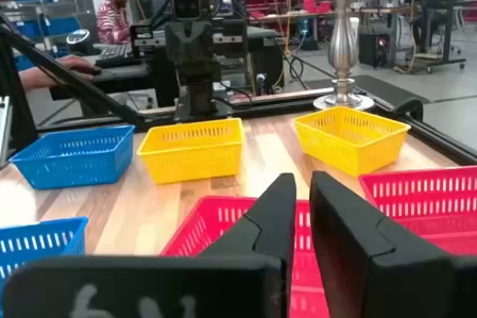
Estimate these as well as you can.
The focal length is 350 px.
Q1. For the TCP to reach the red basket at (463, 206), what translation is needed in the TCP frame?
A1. right: 20.2 cm, then down: 16.0 cm, then forward: 23.1 cm

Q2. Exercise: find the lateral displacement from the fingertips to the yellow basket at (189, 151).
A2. left: 13.0 cm

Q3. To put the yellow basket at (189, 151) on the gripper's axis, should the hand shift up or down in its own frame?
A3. down

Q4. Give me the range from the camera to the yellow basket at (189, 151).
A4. 49.9 cm

